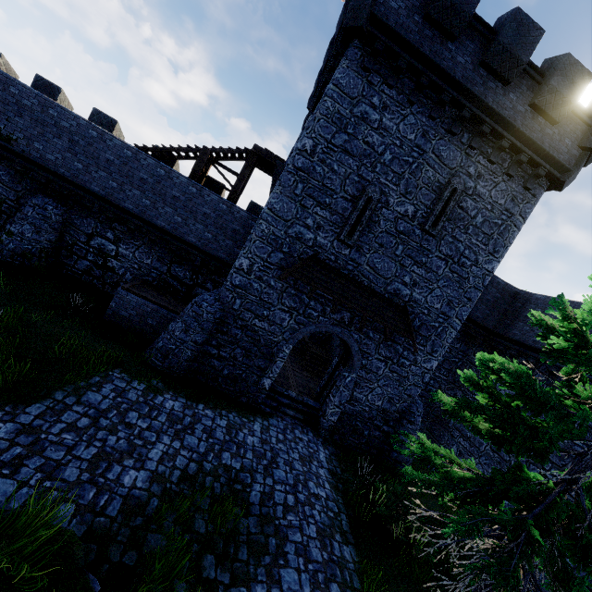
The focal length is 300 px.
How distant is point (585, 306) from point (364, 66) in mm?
10352

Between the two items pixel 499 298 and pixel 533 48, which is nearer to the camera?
pixel 533 48

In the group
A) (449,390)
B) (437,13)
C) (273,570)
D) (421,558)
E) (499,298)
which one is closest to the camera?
(273,570)

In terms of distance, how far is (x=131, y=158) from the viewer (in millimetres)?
12898

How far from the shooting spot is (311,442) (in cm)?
1154

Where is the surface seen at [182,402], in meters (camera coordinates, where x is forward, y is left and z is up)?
(9.37, 3.59, -3.38)

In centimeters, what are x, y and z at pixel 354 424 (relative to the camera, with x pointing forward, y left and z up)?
(1305, -259, -565)

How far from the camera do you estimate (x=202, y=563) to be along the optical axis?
18.5 feet

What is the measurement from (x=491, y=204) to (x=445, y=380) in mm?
9692

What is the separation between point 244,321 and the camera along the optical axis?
38.3 ft

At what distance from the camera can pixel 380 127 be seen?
1102 centimetres

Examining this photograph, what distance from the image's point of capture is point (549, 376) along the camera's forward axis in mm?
12797

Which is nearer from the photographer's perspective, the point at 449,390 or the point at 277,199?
the point at 277,199

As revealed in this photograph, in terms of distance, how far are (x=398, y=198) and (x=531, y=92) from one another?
6093 millimetres

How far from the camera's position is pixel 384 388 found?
1302 cm

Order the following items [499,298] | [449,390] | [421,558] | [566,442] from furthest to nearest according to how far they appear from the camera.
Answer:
[449,390], [499,298], [566,442], [421,558]

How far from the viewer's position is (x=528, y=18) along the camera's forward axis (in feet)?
32.9

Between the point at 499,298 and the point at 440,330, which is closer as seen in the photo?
the point at 440,330

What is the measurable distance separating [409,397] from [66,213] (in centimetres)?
1745

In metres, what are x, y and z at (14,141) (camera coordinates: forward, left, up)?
(12.23, 11.63, 6.40)

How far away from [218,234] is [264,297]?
4.45 m

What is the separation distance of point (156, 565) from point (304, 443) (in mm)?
6887

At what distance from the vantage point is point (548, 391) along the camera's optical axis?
16.1ft
